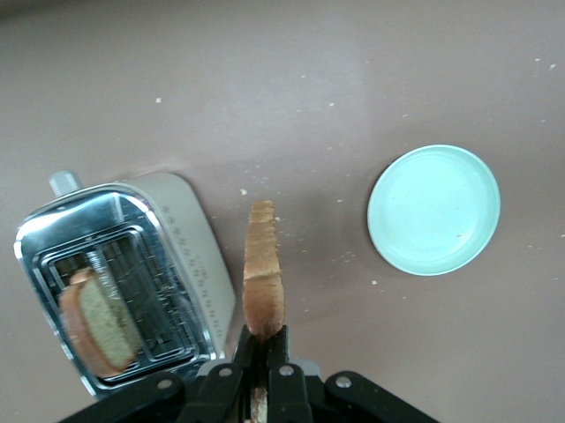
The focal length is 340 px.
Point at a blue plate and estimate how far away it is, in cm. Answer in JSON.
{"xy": [434, 203], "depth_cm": 51.9}
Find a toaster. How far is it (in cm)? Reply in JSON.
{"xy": [139, 231], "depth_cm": 33.7}
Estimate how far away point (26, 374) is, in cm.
56.2
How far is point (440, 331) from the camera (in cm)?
56.8
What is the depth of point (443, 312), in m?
0.562
